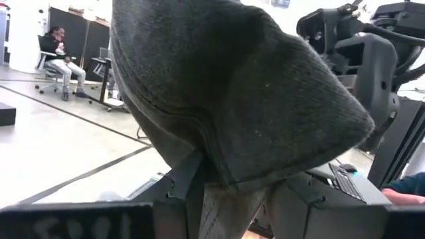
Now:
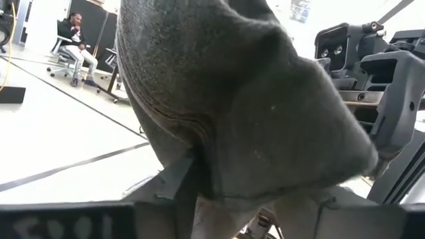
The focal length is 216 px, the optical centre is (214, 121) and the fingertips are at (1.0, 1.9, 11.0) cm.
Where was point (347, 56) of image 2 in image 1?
[326, 41]
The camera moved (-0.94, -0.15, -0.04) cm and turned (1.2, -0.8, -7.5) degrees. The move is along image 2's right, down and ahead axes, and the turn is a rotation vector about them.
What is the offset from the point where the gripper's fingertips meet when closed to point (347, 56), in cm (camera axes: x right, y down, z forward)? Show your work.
Same point in image 1: (326, 41)
Lens distortion: small
Corrected for the turn = (326, 41) rotated by (-1.2, 0.8, 7.5) degrees = (338, 61)
Parallax in x = 338 - 347 = -9 px, too small to triangulate
Estimated depth ≈ 19.3 cm
Right of the camera ≈ 12.1 cm
Down from the camera ≈ -5.9 cm
From the fingertips = (right, down, depth) - fingertips = (12.1, -5.9, 19.3) - (1.0, 1.9, 11.0) = (11.1, -7.8, 8.3) cm
Between the fingers? no
